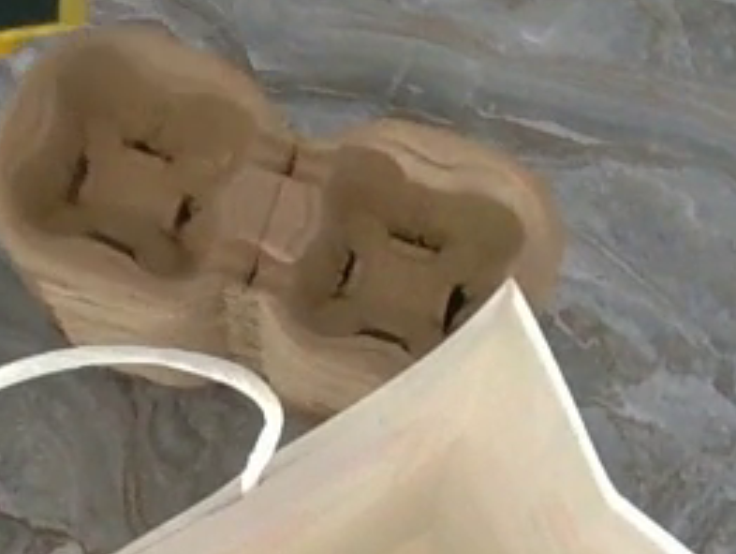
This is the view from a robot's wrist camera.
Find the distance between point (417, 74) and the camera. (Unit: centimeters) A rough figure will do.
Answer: About 61 cm.
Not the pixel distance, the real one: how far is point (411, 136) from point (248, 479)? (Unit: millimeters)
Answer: About 216 mm.
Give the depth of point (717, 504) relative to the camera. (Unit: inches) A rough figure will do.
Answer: About 20 in.
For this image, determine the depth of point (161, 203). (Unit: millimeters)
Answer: About 446 mm.
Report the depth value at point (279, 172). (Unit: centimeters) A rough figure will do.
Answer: About 43 cm.
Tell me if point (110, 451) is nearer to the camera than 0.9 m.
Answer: Yes.
